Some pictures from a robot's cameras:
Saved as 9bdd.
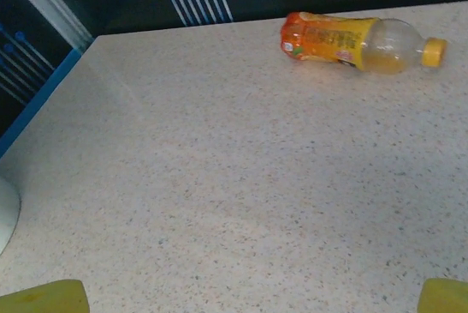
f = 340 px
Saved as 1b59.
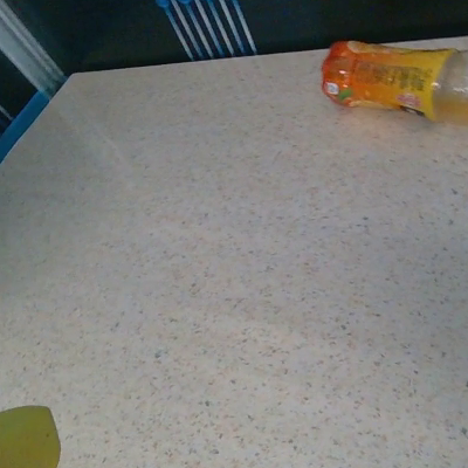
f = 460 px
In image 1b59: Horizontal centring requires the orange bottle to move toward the left.
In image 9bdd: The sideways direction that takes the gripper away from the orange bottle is left.
